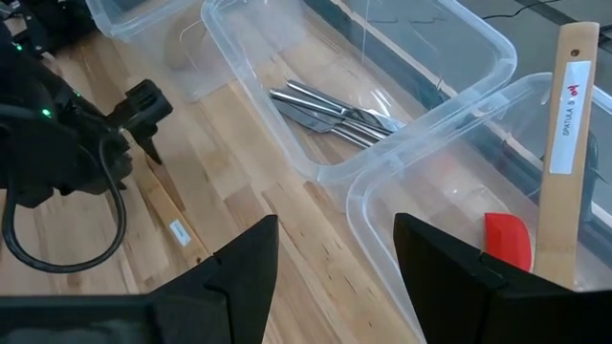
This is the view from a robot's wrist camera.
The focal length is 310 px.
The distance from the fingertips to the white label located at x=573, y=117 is 192 millimetres.
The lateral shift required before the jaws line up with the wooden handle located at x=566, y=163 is 160 millimetres to the right.
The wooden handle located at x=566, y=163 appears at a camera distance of 204 millimetres.
